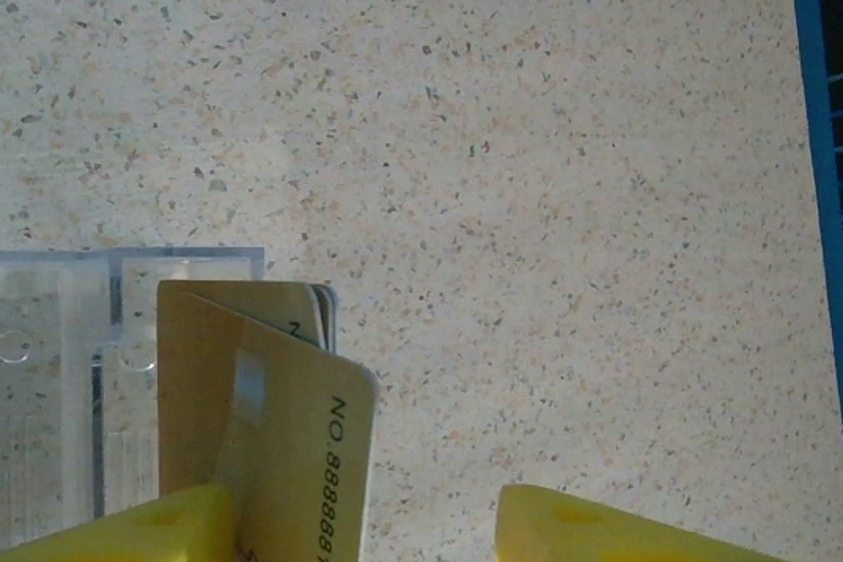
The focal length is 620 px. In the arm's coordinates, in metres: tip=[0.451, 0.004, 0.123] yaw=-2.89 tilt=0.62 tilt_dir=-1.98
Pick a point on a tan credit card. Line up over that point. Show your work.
Tan credit card: at (265, 414)
Where the gripper would land: (224, 404)
Offset right in the image ≈ -0.014 m (measured in the arm's xy plane; from this camera angle, the point appears right of the landing spot)
Offset up in the image ≈ 0.016 m
Image right, in the arm's axes = (cos(yaw), sin(yaw)) = (cos(-2.89), sin(-2.89)) = (-0.969, -0.249)
Image up, in the arm's axes = (-sin(yaw), cos(yaw)) = (0.249, -0.969)
Move = offset right × image right + offset up × image up = -0.014 × (-0.969, -0.249) + 0.016 × (0.249, -0.969) = (0.018, -0.012) m
New position = tip + move = (0.451, 0.004) + (0.018, -0.012) = (0.469, -0.008) m
Distance to move = √(0.018² + (-0.012)²) = 0.022 m
Lined up to begin with (within 0.02 m)? 0.022 ≥ 0.02, so no
